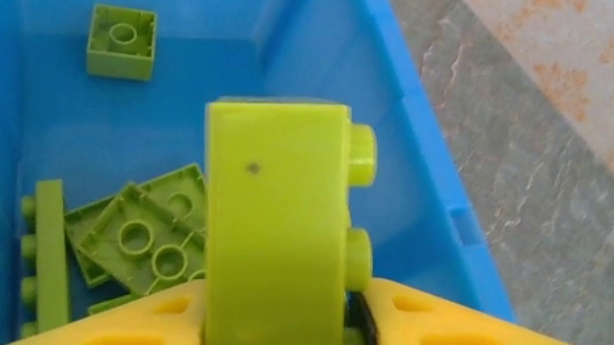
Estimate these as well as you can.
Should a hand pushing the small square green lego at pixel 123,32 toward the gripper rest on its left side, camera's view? yes
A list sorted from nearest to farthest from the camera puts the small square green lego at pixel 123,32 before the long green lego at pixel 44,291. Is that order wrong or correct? wrong
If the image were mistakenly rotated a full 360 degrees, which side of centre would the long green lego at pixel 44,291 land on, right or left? left
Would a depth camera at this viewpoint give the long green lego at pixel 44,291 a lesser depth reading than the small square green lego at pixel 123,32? yes
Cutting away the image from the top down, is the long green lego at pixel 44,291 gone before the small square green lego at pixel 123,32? no
